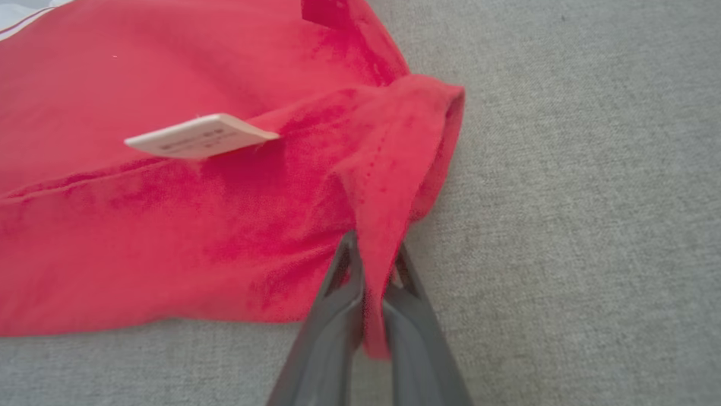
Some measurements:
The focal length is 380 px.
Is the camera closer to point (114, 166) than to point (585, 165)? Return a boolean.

false

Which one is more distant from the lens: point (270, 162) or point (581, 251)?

point (270, 162)

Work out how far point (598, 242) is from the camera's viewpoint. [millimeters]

104 mm

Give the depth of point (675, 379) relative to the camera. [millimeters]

85 mm

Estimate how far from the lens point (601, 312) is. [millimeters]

95 mm

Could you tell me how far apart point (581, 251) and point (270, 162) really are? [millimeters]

104 mm

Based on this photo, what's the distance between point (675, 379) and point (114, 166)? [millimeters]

197 mm

